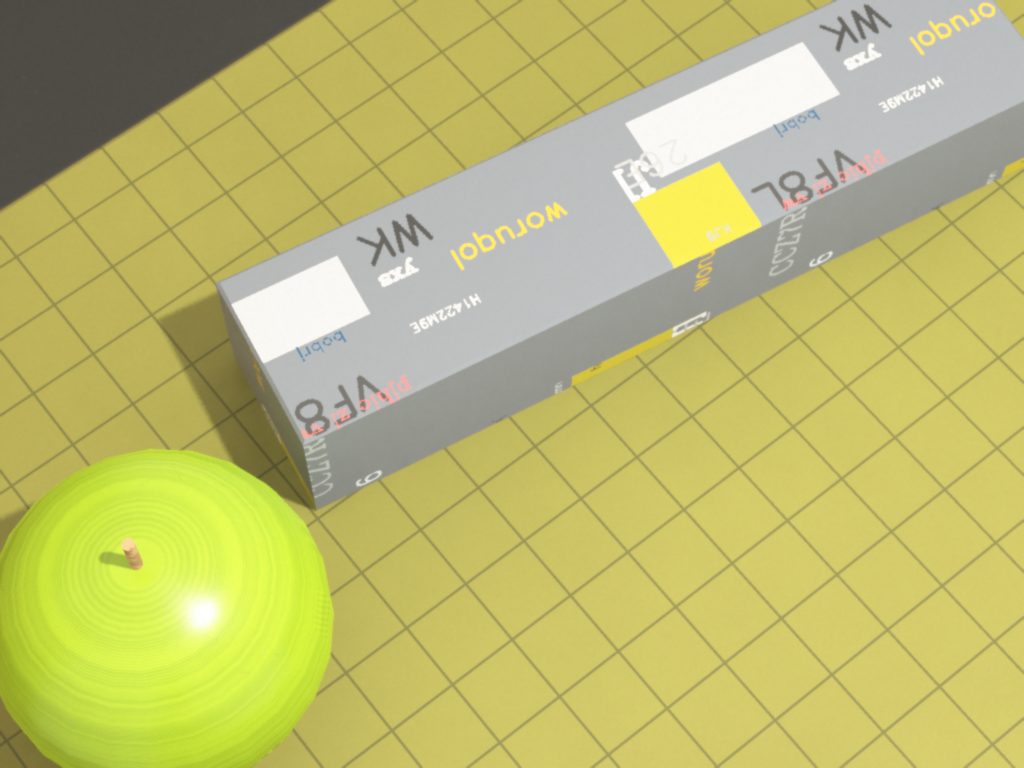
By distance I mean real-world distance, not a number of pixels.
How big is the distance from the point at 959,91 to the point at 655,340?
0.09 meters

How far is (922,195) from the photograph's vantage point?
1.623 feet

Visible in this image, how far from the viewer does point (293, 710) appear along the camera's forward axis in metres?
0.41

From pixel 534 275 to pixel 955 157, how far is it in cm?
10.5

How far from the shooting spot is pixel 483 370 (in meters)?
0.45

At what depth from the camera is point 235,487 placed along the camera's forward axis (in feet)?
1.36

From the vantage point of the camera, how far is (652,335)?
0.48m

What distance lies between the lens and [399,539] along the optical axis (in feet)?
1.54

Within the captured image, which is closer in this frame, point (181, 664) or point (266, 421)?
point (181, 664)

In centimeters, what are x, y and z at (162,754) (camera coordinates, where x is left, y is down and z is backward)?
(6.6, 7.0, -40.2)

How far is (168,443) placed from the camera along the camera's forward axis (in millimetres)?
480

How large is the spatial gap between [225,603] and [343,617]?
0.07m

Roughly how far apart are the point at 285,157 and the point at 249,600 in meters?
0.15

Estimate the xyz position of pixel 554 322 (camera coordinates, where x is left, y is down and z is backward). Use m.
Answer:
(-0.009, -0.013, -0.452)

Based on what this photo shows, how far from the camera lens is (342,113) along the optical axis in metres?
0.52

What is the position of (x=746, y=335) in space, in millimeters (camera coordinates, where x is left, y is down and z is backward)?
(-54, -11, -492)

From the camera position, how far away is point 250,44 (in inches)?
57.97

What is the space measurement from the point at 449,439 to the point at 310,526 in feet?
0.12

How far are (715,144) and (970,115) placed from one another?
58 mm

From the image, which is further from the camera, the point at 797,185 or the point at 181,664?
the point at 797,185

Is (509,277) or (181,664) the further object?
(509,277)
